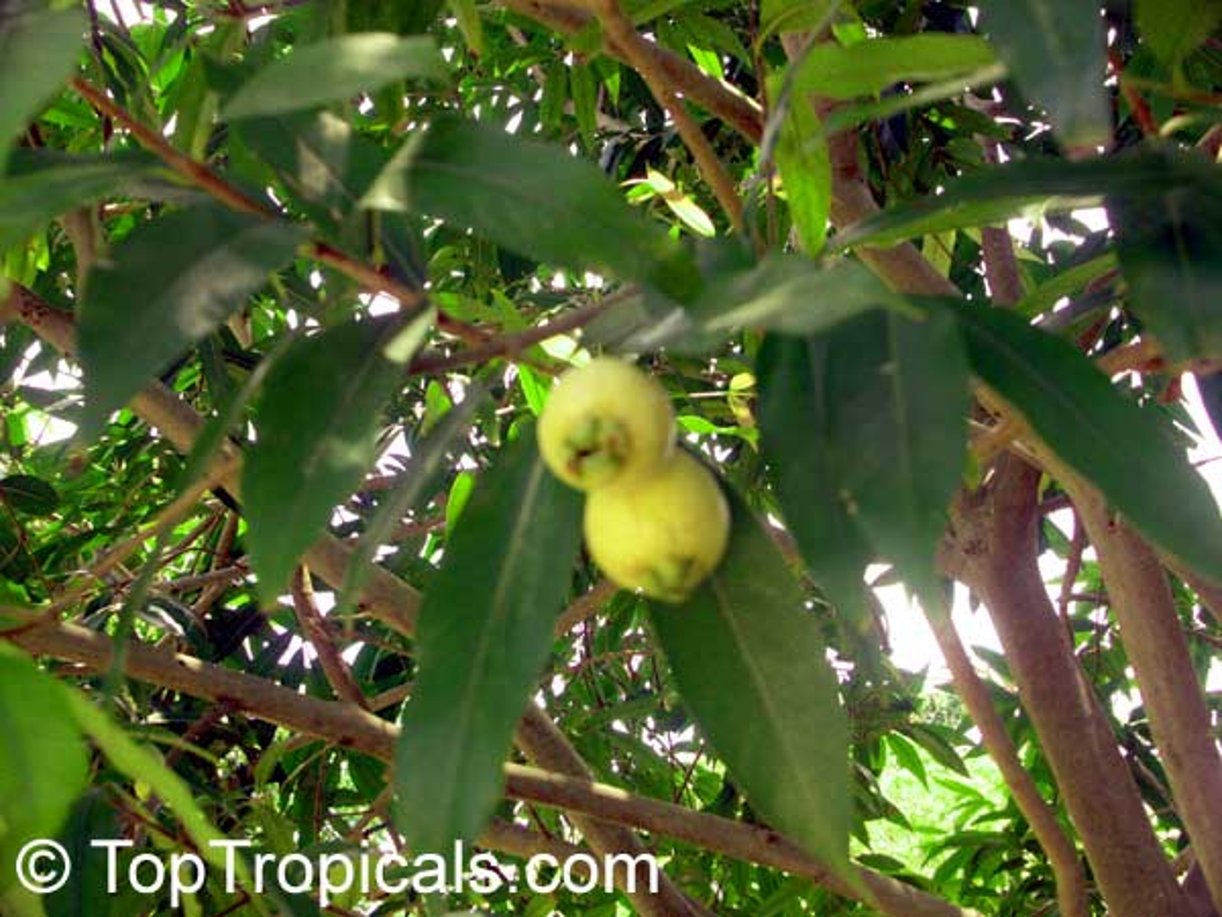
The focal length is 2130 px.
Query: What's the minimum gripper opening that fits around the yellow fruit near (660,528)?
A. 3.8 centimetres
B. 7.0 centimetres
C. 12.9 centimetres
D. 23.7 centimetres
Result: A. 3.8 centimetres
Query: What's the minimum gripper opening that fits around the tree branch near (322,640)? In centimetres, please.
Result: 1.1 centimetres.
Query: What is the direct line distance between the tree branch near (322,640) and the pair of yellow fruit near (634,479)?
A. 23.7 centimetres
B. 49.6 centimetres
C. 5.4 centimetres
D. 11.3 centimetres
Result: B. 49.6 centimetres
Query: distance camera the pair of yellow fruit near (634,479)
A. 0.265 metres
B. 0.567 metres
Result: B. 0.567 metres
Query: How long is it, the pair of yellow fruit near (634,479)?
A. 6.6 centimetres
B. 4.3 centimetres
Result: A. 6.6 centimetres
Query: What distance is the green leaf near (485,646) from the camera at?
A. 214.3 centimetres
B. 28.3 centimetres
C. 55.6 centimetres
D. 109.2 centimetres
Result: C. 55.6 centimetres
